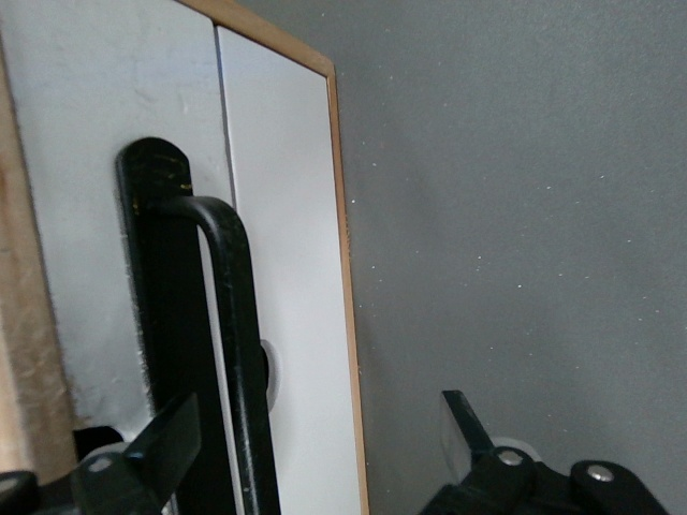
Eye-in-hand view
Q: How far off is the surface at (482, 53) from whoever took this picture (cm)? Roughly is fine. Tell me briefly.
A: Measured from the camera, the surface at (482, 53) is 24 centimeters away.
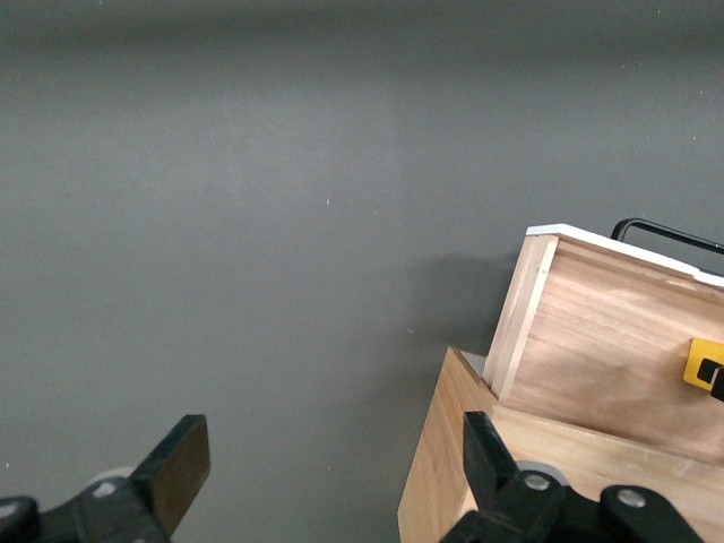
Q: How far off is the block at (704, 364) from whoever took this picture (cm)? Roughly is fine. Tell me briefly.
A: Measured from the camera, the block at (704, 364) is 46 centimeters away.
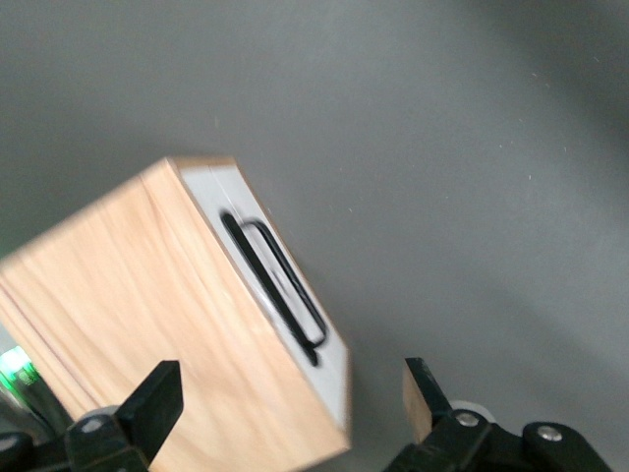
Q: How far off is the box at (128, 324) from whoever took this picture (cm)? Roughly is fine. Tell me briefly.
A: Measured from the camera, the box at (128, 324) is 39 centimeters away.
